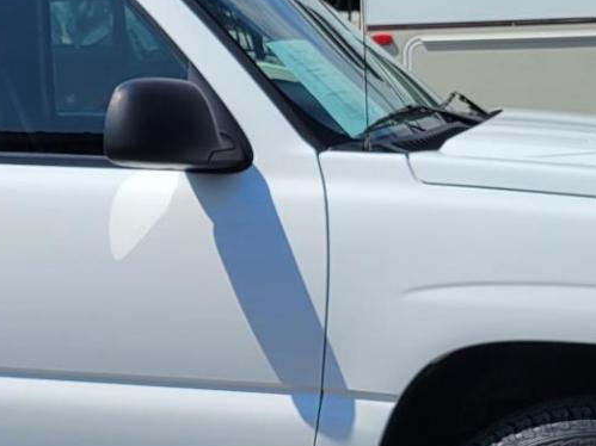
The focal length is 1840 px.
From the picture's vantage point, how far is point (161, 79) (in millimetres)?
3824

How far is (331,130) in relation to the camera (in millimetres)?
4013

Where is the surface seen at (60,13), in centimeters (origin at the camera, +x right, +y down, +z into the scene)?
(-54, -48, 417)

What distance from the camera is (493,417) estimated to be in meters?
4.22

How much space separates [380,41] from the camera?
8.96m

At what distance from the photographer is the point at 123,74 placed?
13.4 ft

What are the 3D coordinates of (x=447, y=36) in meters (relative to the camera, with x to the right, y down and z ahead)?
(0.69, -0.88, 8.94)

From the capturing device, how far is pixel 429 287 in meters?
3.82

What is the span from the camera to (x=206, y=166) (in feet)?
12.6

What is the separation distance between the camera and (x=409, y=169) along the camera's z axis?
3895mm

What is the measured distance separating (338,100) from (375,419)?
75cm

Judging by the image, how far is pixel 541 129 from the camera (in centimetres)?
458

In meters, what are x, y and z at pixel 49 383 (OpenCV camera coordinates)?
(-0.54, 0.35, 3.98)
